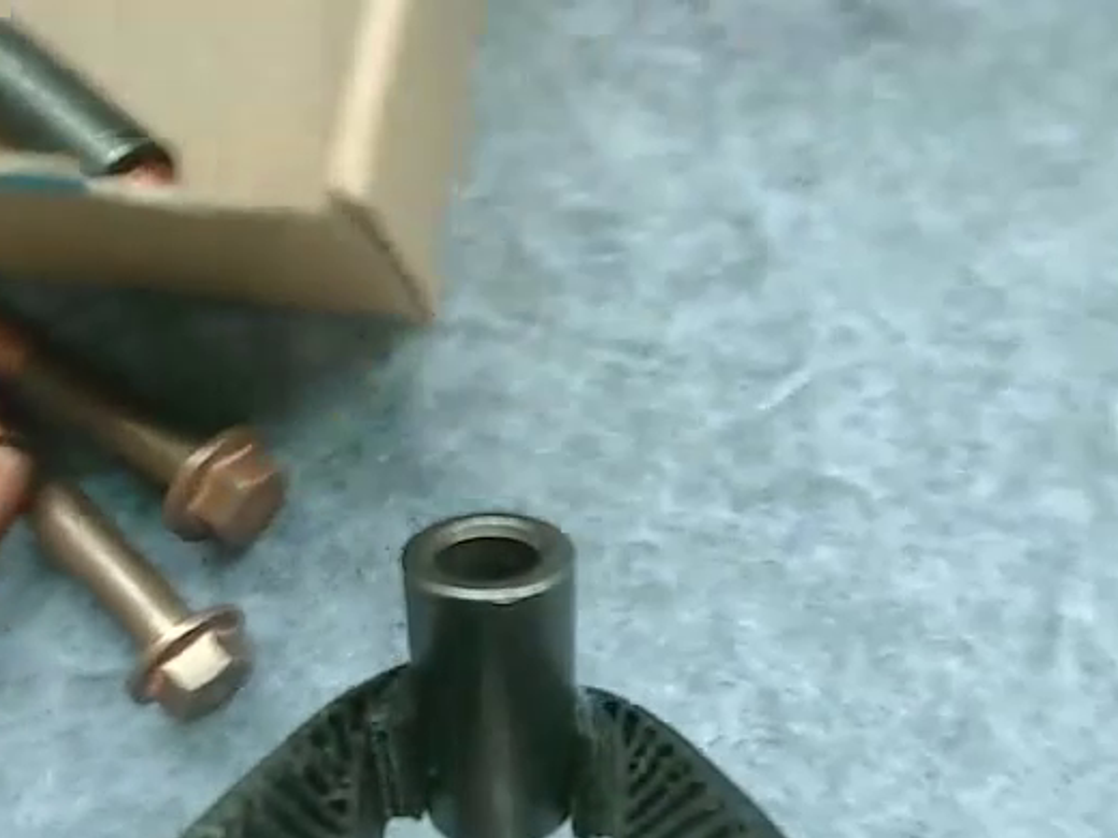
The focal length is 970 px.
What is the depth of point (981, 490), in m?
0.155
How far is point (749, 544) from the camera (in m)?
0.157
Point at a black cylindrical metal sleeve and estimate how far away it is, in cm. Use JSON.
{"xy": [506, 785], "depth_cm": 11.1}
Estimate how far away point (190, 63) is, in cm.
17.0
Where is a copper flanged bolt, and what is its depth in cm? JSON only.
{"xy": [194, 665], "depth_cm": 14.8}
